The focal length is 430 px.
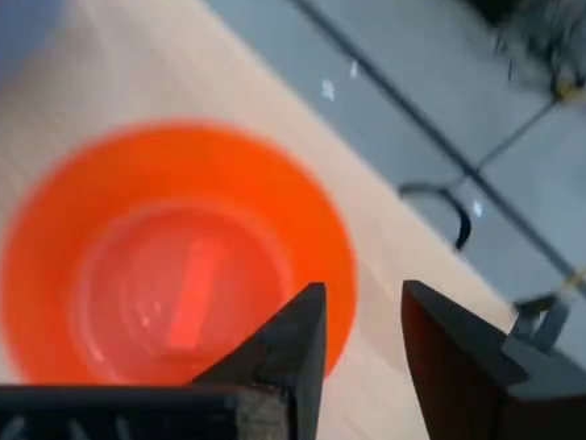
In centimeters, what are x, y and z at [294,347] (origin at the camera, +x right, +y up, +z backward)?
(0.0, -2.1, -7.0)

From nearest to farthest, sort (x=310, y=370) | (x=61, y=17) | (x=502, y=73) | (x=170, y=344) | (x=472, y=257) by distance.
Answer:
1. (x=310, y=370)
2. (x=170, y=344)
3. (x=61, y=17)
4. (x=472, y=257)
5. (x=502, y=73)

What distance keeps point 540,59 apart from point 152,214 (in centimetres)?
244.1

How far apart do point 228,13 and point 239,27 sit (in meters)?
0.064

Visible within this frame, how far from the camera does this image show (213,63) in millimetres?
239

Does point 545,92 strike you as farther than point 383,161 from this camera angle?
Yes

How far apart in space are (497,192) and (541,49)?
3.240 ft

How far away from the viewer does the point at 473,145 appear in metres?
1.720

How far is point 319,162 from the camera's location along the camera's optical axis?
0.237 metres

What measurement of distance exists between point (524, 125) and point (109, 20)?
2.022 meters

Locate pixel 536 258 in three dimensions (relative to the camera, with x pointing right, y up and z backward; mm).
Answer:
(951, -151, -1593)

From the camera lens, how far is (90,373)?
0.566 feet

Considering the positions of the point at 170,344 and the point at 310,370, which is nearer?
the point at 310,370

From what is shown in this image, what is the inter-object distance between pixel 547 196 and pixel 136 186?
1933mm

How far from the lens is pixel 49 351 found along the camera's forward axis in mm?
167

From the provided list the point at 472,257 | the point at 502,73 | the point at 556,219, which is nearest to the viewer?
the point at 472,257

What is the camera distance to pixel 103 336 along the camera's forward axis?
179 millimetres

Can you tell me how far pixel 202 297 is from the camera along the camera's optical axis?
0.636 feet

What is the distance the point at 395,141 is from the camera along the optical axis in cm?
159.8

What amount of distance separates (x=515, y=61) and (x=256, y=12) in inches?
50.61

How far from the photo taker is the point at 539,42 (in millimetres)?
2091

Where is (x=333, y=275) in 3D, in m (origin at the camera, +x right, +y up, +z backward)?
(0.020, -0.027, -0.204)

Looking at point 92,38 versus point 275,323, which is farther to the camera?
point 92,38
